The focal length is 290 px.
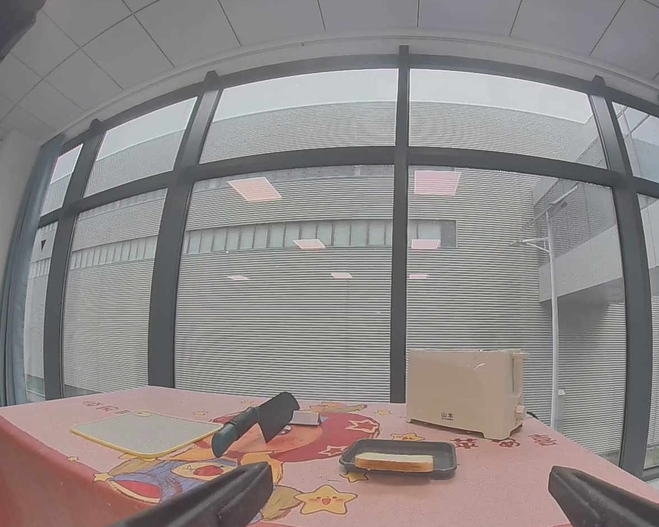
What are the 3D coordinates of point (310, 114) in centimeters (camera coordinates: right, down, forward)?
(-16.5, -101.4, 198.8)

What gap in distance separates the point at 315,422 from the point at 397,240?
44.52 inches

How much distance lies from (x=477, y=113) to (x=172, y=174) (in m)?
2.039

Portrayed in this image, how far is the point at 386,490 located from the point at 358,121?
198.8 centimetres

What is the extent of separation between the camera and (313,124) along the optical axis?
1.954 m

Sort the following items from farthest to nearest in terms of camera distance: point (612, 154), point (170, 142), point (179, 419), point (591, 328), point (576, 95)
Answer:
point (170, 142) → point (576, 95) → point (612, 154) → point (591, 328) → point (179, 419)

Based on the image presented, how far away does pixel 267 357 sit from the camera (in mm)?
1646

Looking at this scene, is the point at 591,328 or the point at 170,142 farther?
the point at 170,142

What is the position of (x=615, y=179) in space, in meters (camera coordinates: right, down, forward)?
(1.729, -0.658, 1.289)

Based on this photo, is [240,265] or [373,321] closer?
[373,321]

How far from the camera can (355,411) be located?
25.44 inches

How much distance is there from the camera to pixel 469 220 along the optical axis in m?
1.520

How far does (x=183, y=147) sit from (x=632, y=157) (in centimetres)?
305.9

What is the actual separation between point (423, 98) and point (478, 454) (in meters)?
2.024

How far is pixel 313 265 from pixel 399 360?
0.728 meters

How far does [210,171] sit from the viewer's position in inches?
80.52

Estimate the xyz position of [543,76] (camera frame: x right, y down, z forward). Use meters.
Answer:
(1.365, -1.425, 1.571)

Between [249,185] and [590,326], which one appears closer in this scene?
[590,326]

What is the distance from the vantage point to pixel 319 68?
2058mm

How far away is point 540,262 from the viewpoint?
1.343m

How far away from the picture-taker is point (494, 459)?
30.4cm

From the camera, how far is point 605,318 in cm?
115.1

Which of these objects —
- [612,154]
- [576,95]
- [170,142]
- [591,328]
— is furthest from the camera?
[170,142]
